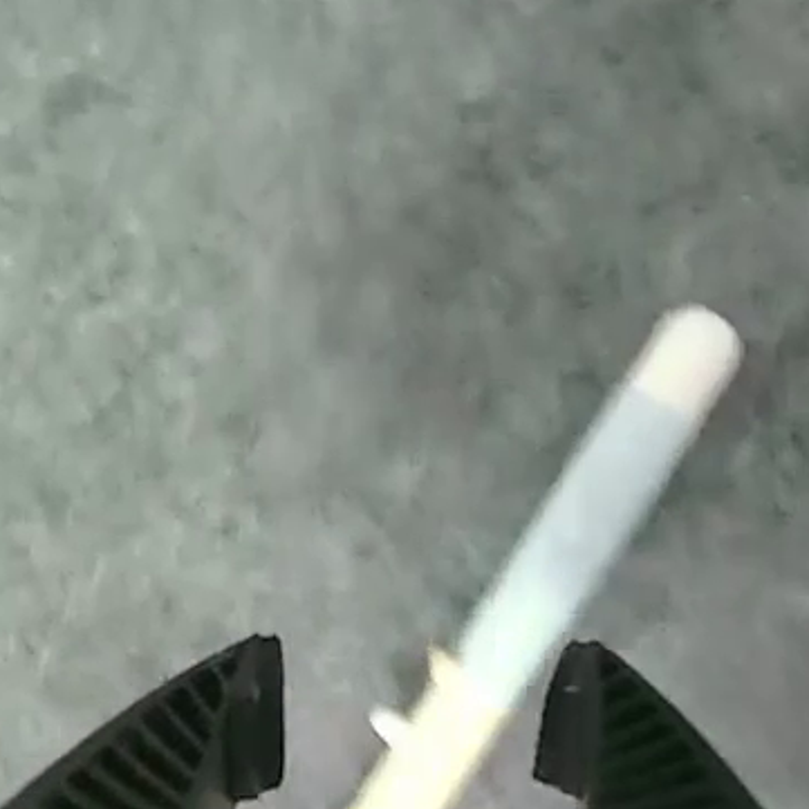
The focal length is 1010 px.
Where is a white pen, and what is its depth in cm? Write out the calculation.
Location: (572, 532)
Endpoints: (435, 658), (512, 709)
Size in the image = √((512 - 435)² + (709 - 658)²) = 92 px
Actual size ≈ 1.4 cm
Distance = focal length · actual size / size in the image = 1010 · 1.4 / 92 = 15.4 cm
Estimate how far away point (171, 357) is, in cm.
17.3
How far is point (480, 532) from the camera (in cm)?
16.1
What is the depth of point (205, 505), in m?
0.172
